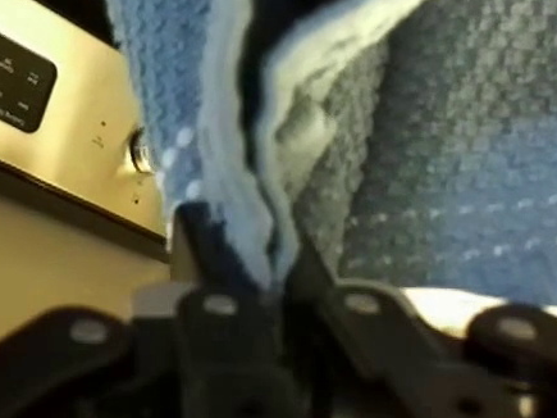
Is the point at (8, 195) farther from the camera than the point at (384, 198), or is it the other way around? The point at (8, 195).
farther from camera: the point at (147, 263) than the point at (217, 276)? Answer yes or no. Yes.
Quick one: depth of the point at (19, 113)? 82.8 cm.
Let me check the distance from the point at (8, 273) to the point at (147, 263). 17.6 cm.
